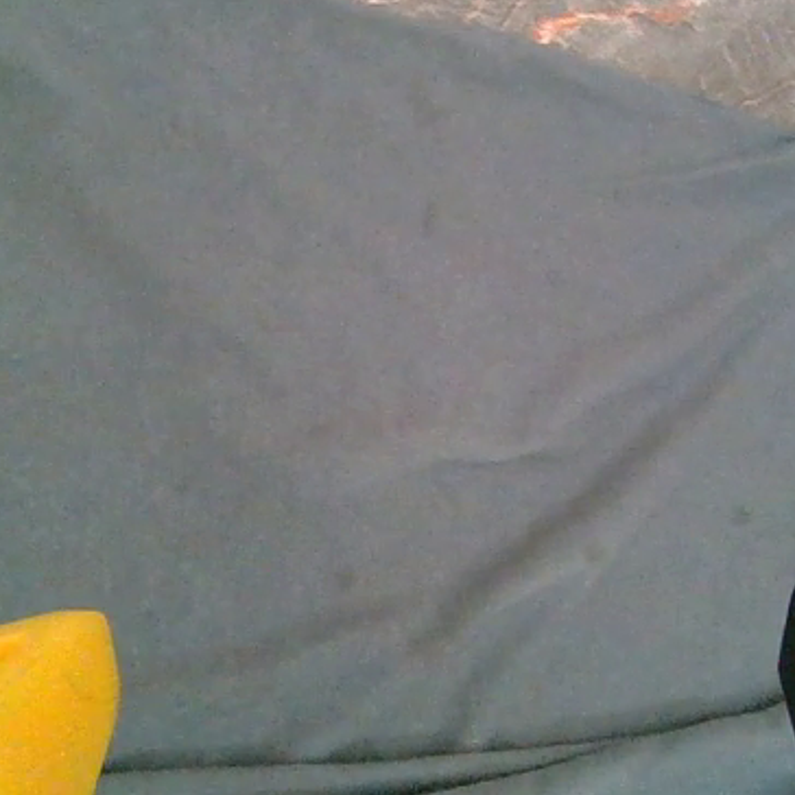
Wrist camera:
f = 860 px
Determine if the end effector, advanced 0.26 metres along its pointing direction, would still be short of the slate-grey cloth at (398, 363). nope
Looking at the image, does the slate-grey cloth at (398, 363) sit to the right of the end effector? nope
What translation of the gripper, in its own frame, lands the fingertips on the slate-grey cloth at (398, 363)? 0.014 metres left, then 0.053 metres down, then 0.154 metres forward
